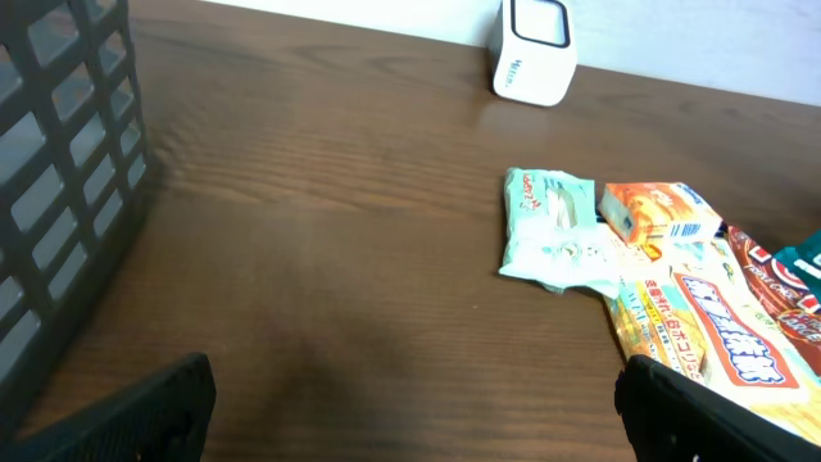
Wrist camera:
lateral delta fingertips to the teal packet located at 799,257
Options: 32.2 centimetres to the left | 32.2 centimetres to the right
32.2 centimetres to the right
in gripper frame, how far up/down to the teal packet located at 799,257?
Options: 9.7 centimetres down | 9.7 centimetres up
9.7 centimetres down
